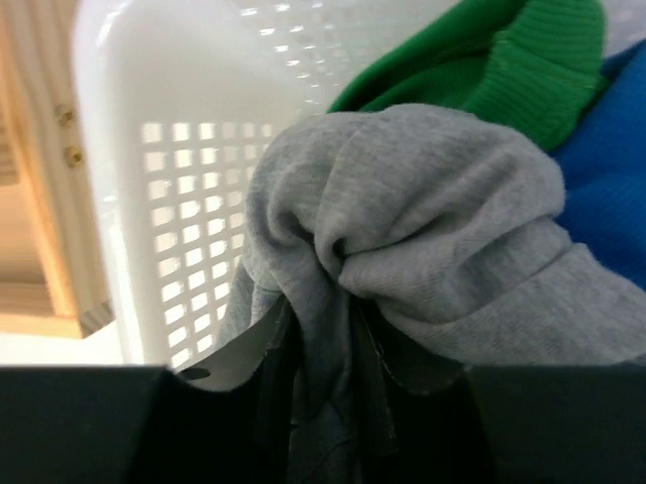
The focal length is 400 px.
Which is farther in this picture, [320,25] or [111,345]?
[111,345]

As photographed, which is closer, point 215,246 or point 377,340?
point 377,340

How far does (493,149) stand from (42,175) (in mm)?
225

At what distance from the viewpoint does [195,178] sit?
0.489ft

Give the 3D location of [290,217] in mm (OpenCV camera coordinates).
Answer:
(-11, -9, 120)

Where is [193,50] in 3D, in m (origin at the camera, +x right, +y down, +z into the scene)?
(-0.041, -0.060, 0.120)

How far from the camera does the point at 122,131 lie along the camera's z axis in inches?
5.01

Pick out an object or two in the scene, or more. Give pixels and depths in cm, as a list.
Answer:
- green cloth [485,50]: 12.7 cm

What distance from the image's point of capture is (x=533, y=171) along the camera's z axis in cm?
10.3

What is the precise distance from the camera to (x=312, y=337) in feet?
0.389

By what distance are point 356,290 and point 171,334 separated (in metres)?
0.081

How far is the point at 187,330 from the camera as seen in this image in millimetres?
158

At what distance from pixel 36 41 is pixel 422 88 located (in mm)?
206

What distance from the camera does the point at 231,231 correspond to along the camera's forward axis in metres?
0.170

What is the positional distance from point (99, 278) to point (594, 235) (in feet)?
0.851

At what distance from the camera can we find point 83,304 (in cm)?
23.6

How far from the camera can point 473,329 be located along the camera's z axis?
0.334ft

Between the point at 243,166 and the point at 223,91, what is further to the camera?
the point at 243,166
